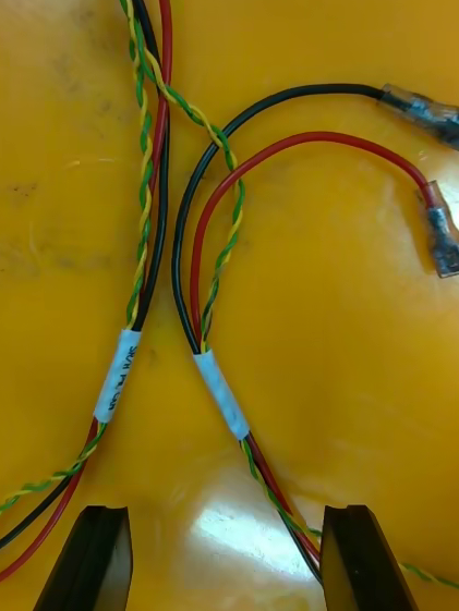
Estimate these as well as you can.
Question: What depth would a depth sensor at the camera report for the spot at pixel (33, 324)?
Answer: 0.098 m

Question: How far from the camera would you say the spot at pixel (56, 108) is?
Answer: 0.087 m

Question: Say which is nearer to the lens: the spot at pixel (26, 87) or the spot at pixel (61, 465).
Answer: The spot at pixel (26, 87)

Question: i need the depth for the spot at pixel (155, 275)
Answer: 0.095 m

